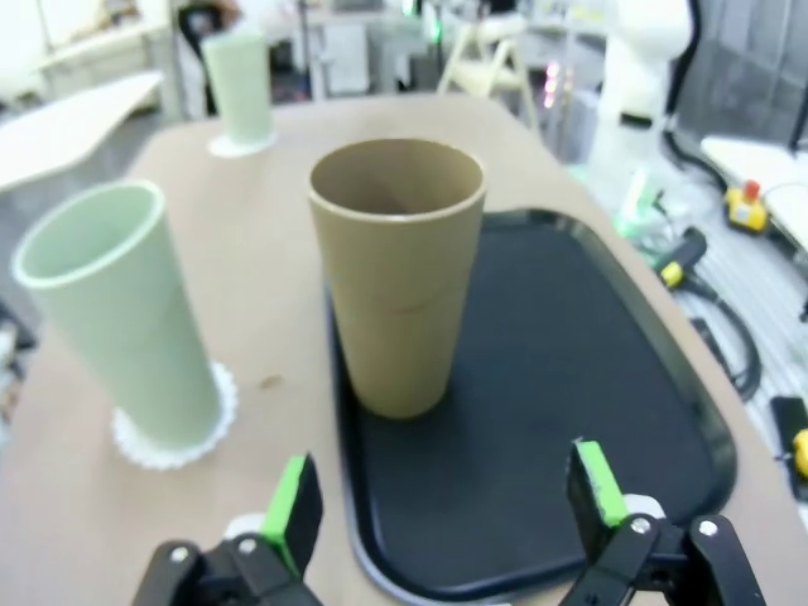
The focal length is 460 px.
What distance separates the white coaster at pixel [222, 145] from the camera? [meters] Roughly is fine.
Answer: I'd say 0.61 meters.
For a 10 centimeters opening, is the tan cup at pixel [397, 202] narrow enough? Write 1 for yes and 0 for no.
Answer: 1
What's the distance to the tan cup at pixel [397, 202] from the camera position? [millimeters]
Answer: It's roughly 259 millimeters from the lens.
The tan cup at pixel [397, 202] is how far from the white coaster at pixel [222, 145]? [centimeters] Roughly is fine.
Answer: Around 48 centimeters.
